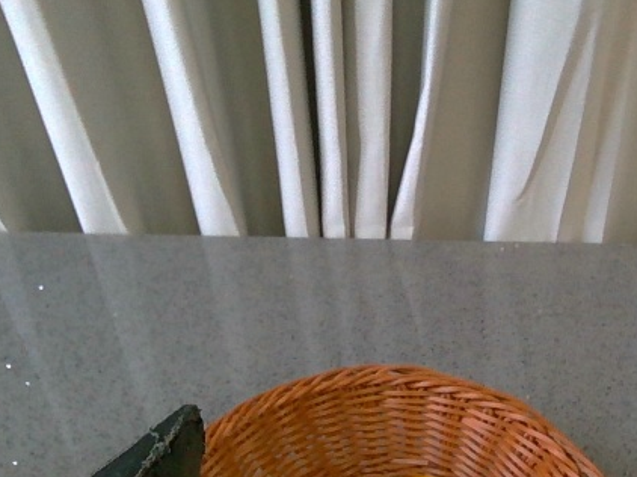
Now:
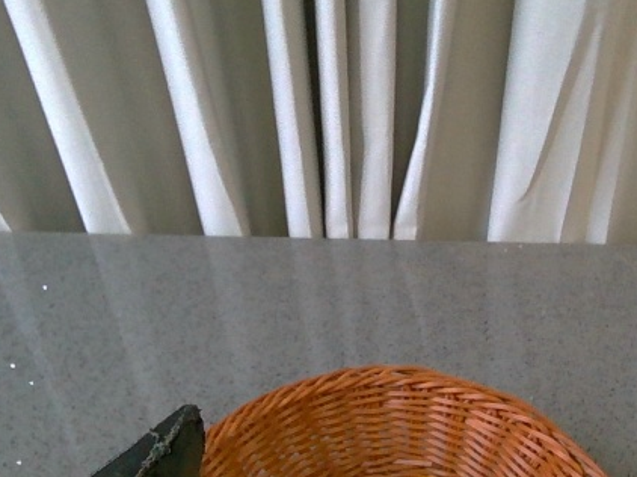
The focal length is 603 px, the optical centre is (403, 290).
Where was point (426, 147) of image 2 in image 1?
[422, 146]
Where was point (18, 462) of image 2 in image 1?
[14, 463]
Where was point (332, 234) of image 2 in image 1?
[329, 234]
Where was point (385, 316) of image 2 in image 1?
[382, 315]
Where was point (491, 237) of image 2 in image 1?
[487, 236]
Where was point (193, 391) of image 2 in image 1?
[190, 391]
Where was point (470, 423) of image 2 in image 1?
[466, 422]
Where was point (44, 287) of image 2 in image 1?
[40, 287]
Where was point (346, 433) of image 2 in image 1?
[342, 433]
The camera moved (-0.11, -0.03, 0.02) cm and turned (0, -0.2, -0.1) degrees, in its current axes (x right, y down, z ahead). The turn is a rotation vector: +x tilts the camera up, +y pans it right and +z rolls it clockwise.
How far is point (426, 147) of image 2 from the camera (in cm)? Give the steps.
In image 1: (422, 146)
Lens distortion: small
Without the rotation = (422, 146) rotated by (0, 0.2, 0.1) degrees = (424, 146)
Shift in x = 424 − 426 = -2 px, too small to triangulate
Depth ≈ 56.3 cm
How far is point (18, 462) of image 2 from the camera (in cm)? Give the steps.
In image 1: (14, 463)
Lens distortion: small
Without the rotation = (14, 463) rotated by (0, 0.2, 0.1) degrees = (17, 462)
Shift in x = 17 − 18 = -1 px, too small to triangulate
Depth ≈ 39.6 cm
